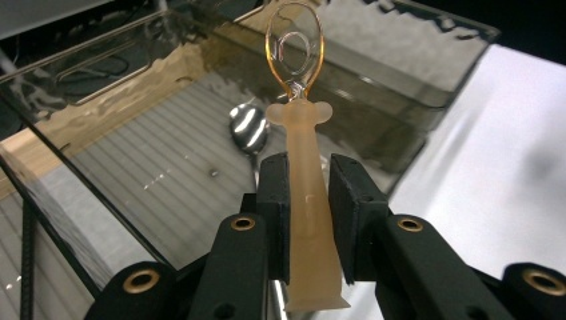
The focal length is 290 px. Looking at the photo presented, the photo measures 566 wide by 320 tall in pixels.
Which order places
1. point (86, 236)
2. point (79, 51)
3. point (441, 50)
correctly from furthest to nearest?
point (441, 50), point (79, 51), point (86, 236)

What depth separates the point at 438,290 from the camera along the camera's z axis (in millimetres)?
49

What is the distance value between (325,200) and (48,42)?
1954mm

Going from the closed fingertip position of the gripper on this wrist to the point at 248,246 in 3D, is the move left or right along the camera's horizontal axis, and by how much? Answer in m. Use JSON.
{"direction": "left", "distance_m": 0.017}

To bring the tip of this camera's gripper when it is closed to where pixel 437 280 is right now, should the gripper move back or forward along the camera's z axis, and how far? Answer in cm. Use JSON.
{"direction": "back", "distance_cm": 6.2}

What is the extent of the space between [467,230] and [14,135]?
1.185 feet

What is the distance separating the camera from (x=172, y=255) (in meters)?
0.204

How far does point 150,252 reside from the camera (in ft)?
0.642

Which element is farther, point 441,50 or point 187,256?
point 441,50

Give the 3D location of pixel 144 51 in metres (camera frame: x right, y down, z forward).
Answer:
(-0.133, -0.105, 0.277)

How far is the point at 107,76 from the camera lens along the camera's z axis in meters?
0.261

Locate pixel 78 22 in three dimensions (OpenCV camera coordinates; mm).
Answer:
(-1119, -756, 1569)

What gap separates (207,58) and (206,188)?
13.6 centimetres

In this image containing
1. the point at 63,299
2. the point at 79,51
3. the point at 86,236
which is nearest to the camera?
the point at 63,299

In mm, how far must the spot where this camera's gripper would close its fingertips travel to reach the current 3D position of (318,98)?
126

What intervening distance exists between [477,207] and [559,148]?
12.4cm

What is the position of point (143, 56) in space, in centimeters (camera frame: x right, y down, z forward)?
(-13.4, -10.0, 27.8)

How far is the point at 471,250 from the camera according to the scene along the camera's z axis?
0.213m

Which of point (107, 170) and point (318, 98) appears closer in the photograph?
point (318, 98)

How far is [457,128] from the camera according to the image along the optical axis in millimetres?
290

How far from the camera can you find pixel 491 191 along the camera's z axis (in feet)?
0.804

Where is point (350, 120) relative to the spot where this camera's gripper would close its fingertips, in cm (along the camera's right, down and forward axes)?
(4.3, -3.8, 11.3)

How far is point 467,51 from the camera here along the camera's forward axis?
28.7 cm

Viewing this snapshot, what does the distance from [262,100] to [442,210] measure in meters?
0.182

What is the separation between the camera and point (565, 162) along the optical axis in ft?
0.875

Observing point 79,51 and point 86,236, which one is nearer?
point 86,236

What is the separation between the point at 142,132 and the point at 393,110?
223 millimetres
